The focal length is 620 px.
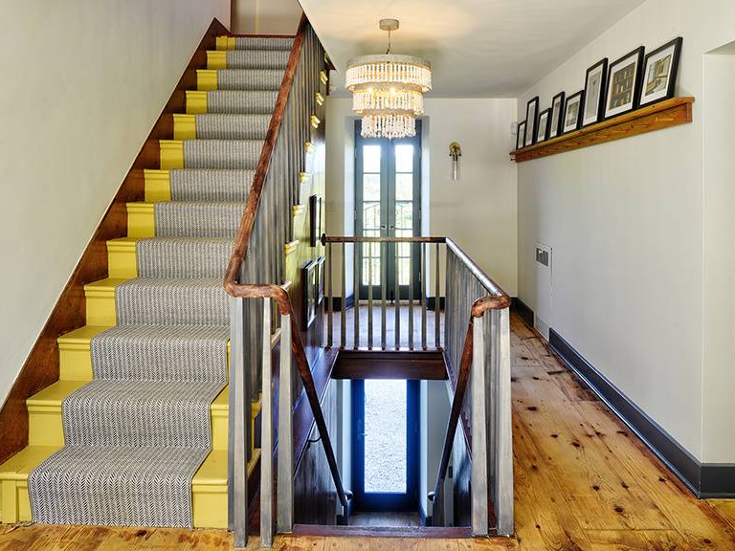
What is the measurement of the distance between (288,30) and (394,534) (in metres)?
5.57

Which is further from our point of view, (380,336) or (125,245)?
(380,336)

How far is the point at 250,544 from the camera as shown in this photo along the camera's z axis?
2.20 m

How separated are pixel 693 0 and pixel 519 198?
13.0ft

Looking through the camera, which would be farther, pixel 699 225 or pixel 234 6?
pixel 234 6

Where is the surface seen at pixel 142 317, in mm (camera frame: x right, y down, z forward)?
(-1142, 211, 3163)

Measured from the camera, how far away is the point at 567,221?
4.82m

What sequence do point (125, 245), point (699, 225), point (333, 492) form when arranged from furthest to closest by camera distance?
point (333, 492) → point (125, 245) → point (699, 225)

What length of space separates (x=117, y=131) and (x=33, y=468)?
1.96 metres

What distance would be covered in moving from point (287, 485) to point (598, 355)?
2593 mm

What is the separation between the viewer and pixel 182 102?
15.0 feet

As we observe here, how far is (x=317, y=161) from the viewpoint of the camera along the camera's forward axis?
4732 mm

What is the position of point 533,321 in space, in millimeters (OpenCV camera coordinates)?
(1649, 460, 6107)

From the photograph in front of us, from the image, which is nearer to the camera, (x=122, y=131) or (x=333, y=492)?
(x=122, y=131)

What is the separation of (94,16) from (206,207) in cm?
114

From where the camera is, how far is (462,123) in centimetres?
677

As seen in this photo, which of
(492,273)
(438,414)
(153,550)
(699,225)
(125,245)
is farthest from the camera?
(492,273)

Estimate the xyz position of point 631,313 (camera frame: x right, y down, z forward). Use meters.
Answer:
(1.51, 0.22, 3.51)

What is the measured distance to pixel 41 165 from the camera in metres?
2.75

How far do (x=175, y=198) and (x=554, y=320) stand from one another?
126 inches

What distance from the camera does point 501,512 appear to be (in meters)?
2.25

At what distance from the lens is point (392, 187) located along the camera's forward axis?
716 centimetres

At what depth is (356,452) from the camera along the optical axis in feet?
21.2
